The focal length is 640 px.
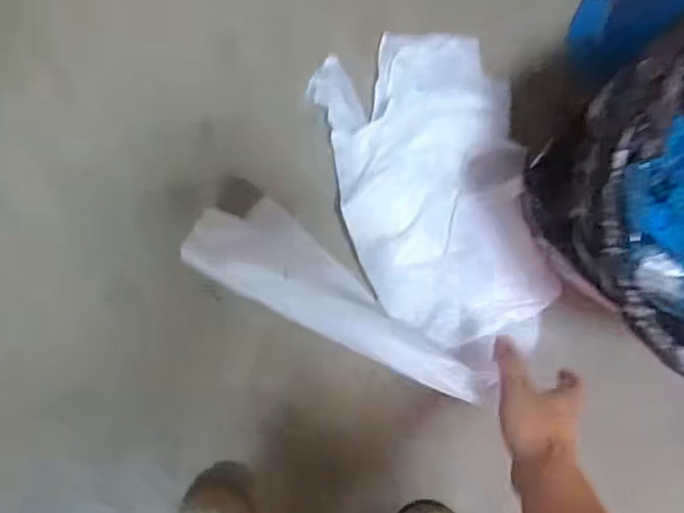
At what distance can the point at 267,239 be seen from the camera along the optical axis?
629mm

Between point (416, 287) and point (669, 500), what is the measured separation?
46.4 cm

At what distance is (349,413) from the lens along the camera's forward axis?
2.333 ft

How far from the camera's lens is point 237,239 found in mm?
616

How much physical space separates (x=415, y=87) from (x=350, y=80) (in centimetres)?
6.8

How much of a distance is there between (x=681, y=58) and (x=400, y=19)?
0.965 feet

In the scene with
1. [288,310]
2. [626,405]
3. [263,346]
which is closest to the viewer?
[288,310]

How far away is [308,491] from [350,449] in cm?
6.8

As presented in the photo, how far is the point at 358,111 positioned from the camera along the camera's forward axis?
0.65 m

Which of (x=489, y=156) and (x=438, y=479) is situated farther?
(x=438, y=479)

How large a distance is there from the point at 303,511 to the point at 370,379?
16.9cm

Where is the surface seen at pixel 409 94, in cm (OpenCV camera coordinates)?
(6.6, -15.9, 63.5)

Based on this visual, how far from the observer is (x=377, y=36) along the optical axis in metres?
0.65

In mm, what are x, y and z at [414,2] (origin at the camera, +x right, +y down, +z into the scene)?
(71, -253, 644)

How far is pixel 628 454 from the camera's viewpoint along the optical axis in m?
0.84

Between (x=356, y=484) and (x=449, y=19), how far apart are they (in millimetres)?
504

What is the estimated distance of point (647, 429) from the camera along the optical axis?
0.83 metres

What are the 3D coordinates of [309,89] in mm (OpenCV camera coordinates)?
(-33, -170, 651)

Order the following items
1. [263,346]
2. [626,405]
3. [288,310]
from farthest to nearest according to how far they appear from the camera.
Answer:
[626,405], [263,346], [288,310]

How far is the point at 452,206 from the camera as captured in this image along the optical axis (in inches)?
24.86

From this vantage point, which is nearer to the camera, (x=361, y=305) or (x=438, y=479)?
(x=361, y=305)

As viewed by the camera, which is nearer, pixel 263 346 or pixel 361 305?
pixel 361 305

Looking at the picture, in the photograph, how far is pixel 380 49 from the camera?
0.65 meters
